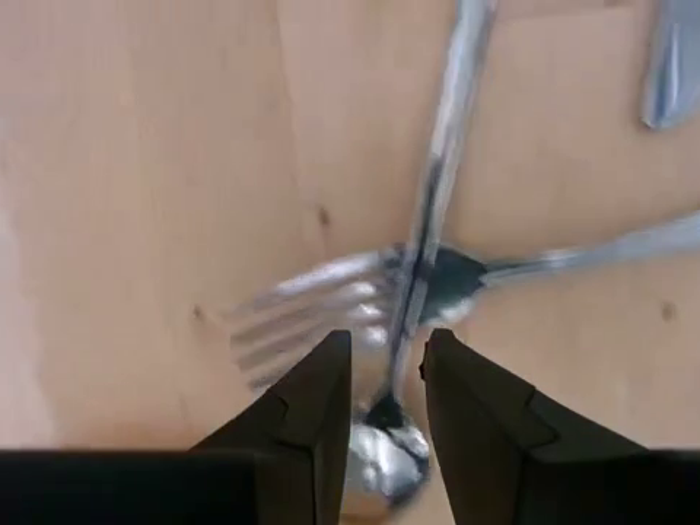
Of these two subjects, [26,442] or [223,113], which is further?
[26,442]

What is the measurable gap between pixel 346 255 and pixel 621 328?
8.1 cm

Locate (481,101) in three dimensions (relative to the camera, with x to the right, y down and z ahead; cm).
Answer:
(3.5, -4.3, 12.6)

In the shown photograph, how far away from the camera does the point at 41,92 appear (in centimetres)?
14.0

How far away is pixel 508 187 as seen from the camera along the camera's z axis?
0.424 ft

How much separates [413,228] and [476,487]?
2.89 inches

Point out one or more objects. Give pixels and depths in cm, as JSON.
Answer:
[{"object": "spoon", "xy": [442, 161], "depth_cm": 13.0}, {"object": "fork", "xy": [304, 315], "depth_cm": 14.2}]

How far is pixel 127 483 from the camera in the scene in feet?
0.117

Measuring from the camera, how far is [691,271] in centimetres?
12.7

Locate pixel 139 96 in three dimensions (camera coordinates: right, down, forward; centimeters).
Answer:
(-6.1, -4.8, 13.7)

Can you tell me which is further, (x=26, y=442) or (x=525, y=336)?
(x=26, y=442)

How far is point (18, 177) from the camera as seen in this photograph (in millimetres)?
146

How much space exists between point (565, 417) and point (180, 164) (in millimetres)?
120

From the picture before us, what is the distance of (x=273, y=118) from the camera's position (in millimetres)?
134

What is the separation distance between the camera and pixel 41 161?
14.4 centimetres

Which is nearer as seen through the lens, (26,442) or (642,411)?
(642,411)

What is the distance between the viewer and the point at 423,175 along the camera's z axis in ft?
0.431

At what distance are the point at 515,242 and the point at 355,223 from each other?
1.78 inches
